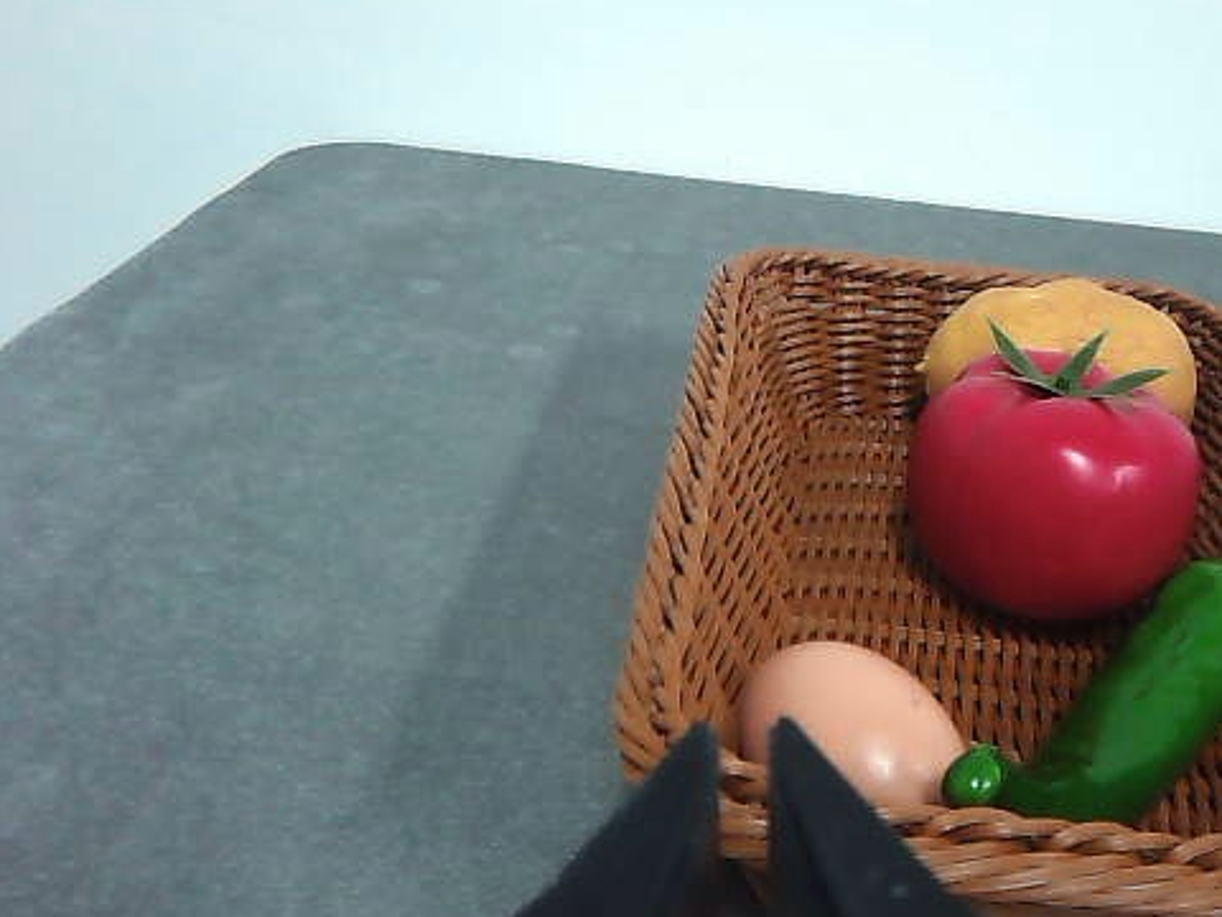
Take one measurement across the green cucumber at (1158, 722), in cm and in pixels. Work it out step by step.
True span ≈ 3.1 cm
Edges: (1106, 663), (1193, 763)
Apparent span = √((1193 - 1106)² + (763 - 663)²) = 133 px
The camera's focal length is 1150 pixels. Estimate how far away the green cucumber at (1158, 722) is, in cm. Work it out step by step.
Distance = focal length · true span / apparent span = 1150 · 3.1 / 133 = 26.8 cm
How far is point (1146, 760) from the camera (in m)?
0.26
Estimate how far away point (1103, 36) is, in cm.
66.3
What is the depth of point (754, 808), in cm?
20.8
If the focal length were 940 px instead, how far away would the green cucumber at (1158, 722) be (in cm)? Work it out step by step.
Distance = focal length · true span / apparent span = 940 · 3.1 / 133 = 21.9 cm
